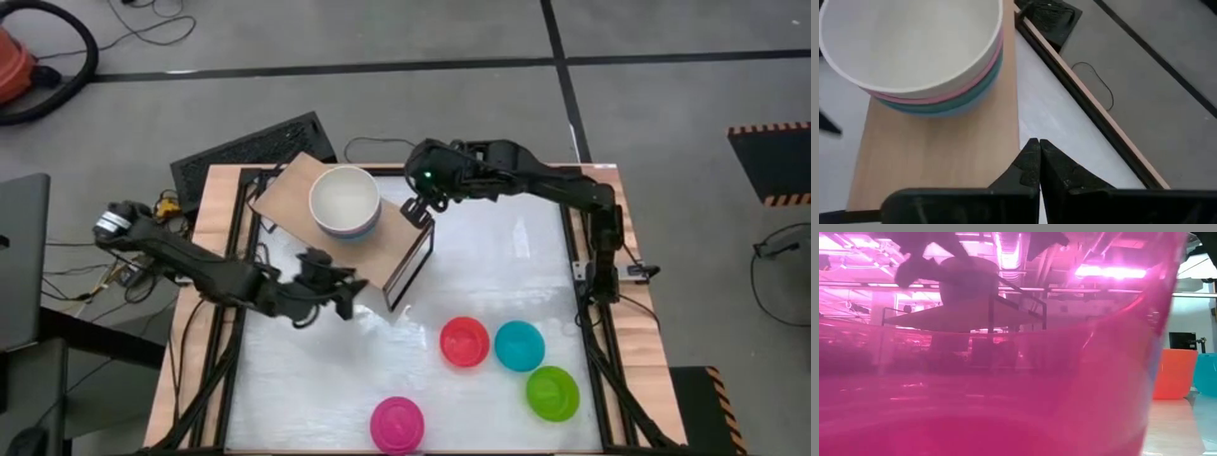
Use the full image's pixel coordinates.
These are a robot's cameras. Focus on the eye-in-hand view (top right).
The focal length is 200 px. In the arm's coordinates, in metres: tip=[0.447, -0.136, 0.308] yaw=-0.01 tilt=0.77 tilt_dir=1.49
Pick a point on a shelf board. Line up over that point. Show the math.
Shelf board: at (1005, 143)
Going straight down, the gripper lands at: (1018, 176)
Offset right in the image ~ -0.016 m
Offset up in the image ~ 0.042 m
Image right, in the arm's axes = (cos(yaw), sin(yaw)) = (cos(-0.01), sin(-0.01)) = (1.000, -0.010)
Image up, in the arm's axes = (-sin(yaw), cos(yaw)) = (0.010, 1.000)
Move = offset right * image right + offset up * image up = -0.016 * (1.000, -0.010) + 0.042 * (0.010, 1.000) = (-0.016, 0.042) m
Target = tip + move = (0.447, -0.136) + (-0.016, 0.042) = (0.431, -0.094) m
Length of the move = sqrt((-0.016)**2 + 0.042**2) = 0.045 m
Lined up before moving (within 0.02 m)? 0.045 >= 0.02, so no
